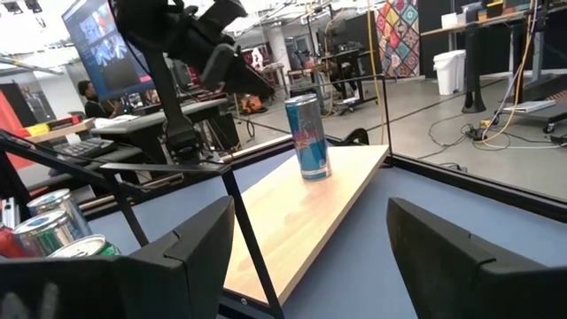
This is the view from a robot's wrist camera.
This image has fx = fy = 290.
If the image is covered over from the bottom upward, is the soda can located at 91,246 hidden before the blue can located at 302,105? yes
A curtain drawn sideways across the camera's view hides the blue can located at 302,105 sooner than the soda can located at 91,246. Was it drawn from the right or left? right
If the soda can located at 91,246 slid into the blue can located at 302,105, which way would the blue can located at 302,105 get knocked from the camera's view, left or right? right
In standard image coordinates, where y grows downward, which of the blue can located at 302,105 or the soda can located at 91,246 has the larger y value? the soda can
